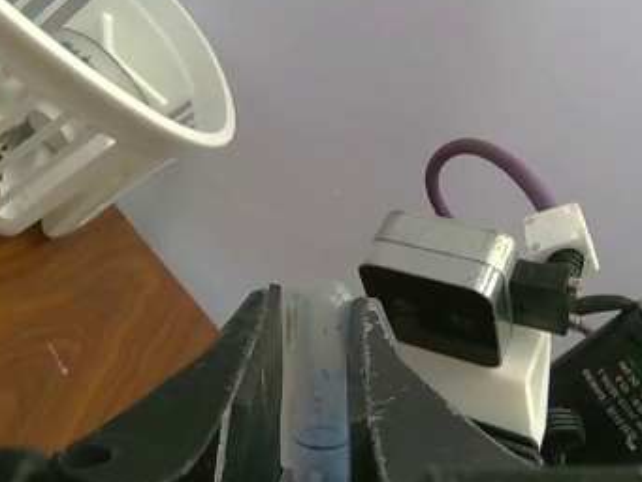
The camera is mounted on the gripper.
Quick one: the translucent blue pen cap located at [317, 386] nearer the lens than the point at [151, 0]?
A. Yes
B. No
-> A
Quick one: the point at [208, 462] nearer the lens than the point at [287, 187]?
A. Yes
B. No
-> A
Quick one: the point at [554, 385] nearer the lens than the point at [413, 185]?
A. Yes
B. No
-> A
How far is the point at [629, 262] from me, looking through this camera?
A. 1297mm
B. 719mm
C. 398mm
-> B
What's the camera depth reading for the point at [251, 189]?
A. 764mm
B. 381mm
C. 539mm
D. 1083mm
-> A
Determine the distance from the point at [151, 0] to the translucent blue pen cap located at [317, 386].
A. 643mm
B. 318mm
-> A
